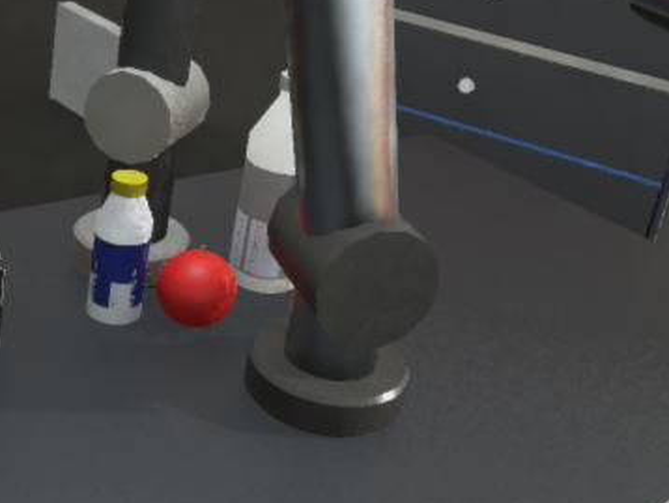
Operator: Is pixel 382,389 nearer the camera than pixel 262,229 is?
a. Yes b. No
Robot: a.
Operator: Estimate the camera's range to the bottle at pixel 120,251.
a. 36 inches b. 23 inches
Robot: a.
Operator: please estimate depth for pixel 600,148
a. 24 inches b. 13 inches c. 43 inches d. 76 inches
Robot: d.
Operator: Find which of pixel 387,193 and pixel 202,290 lies farther from the camera.
a. pixel 387,193 b. pixel 202,290
Robot: b.
Operator: What's the distance to pixel 79,163 from the camera position?
a. 111 inches b. 56 inches c. 79 inches
Robot: a.
